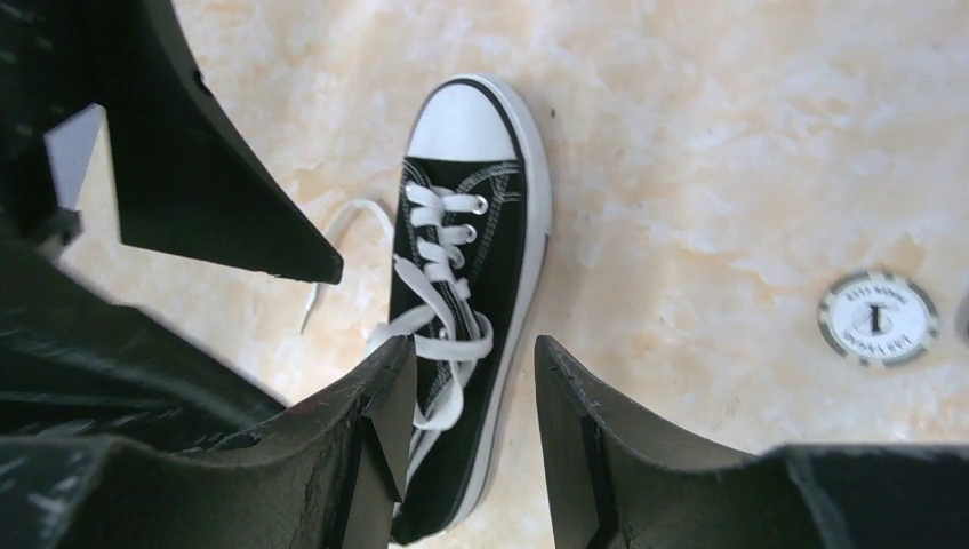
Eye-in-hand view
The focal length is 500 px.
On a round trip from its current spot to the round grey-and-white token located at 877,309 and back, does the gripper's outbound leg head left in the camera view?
no
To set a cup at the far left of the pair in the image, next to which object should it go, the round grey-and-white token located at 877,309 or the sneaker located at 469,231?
the sneaker
